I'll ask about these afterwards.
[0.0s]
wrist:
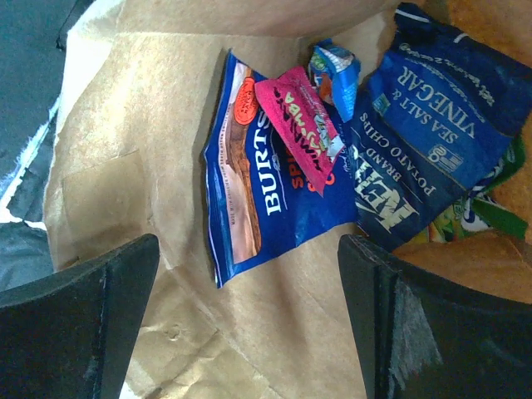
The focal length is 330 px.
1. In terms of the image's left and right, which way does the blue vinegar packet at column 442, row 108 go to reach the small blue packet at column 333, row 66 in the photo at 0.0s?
left
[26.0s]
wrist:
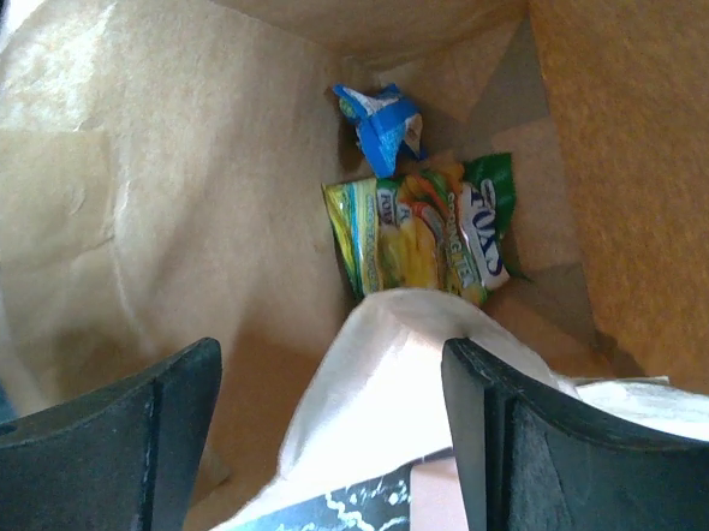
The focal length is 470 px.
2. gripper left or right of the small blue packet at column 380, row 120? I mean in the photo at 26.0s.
left
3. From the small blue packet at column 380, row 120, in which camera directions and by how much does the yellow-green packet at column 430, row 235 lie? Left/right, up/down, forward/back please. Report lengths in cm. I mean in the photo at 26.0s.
right by 3.7; down by 7.0; forward by 2.9
